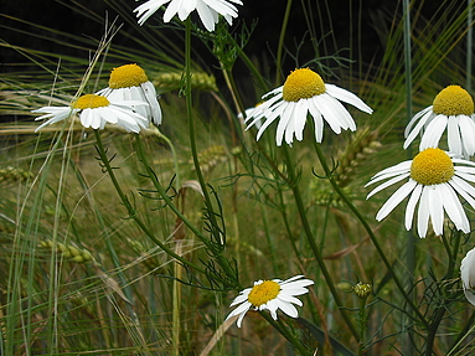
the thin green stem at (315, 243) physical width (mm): 2
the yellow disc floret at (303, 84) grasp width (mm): 12
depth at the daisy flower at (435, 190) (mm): 284
